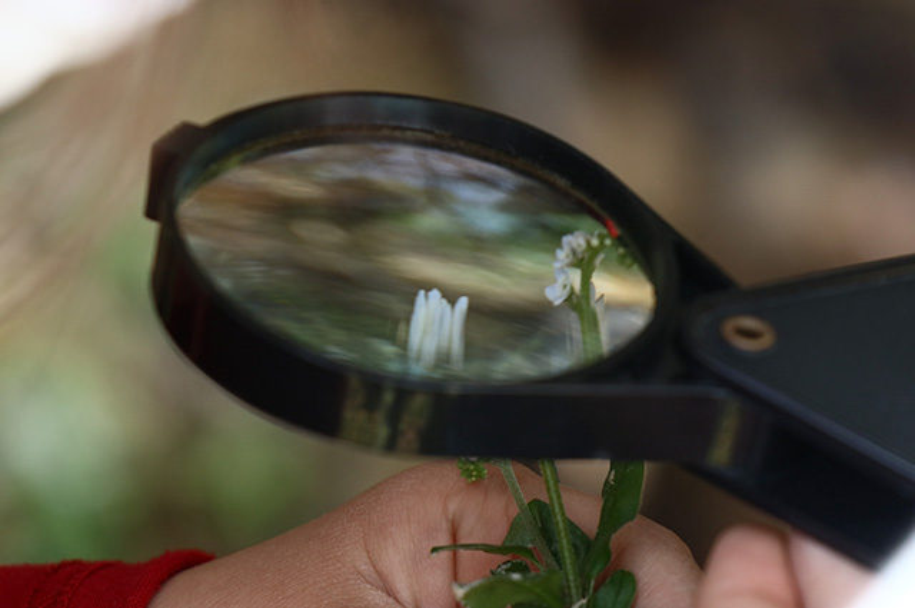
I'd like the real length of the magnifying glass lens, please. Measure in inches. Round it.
Approx. 2 in
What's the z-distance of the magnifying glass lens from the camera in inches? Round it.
Approx. 8 in
